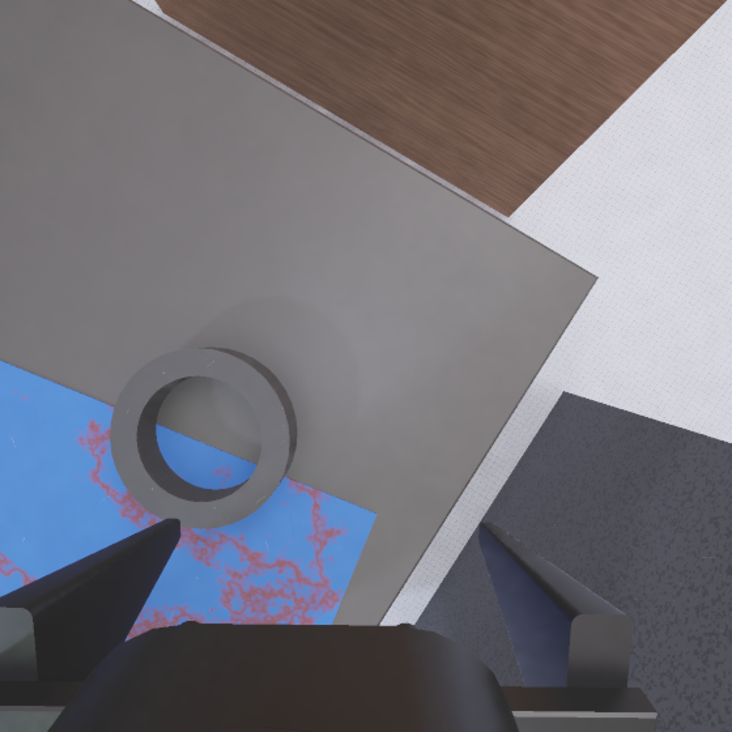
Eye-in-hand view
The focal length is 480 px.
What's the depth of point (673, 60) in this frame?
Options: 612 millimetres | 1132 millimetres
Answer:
1132 millimetres
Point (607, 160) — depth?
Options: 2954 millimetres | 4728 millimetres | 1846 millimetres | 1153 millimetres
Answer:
1153 millimetres
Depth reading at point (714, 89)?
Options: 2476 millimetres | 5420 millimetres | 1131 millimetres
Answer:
1131 millimetres
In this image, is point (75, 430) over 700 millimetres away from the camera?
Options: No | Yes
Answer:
No
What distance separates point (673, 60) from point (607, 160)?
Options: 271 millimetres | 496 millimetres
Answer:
271 millimetres
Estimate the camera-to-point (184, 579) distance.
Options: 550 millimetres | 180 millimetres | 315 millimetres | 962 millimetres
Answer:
315 millimetres
